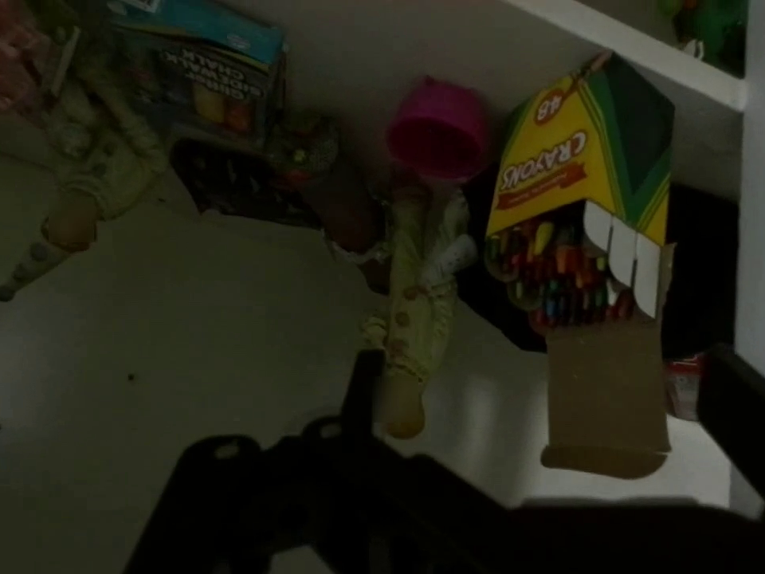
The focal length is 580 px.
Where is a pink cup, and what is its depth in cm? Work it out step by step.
Position in the image: (436, 136)
Opposite edges: (395, 116), (487, 145)
Span in the image = √((487 - 395)² + (145 - 116)²) = 96 px
Actual span ≈ 5.4 cm
Depth = focal length · actual span / span in the image = 580 · 5.4 / 96 = 32.6 cm
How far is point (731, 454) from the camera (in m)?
0.14
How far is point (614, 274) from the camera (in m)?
0.26
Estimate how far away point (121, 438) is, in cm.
52.5
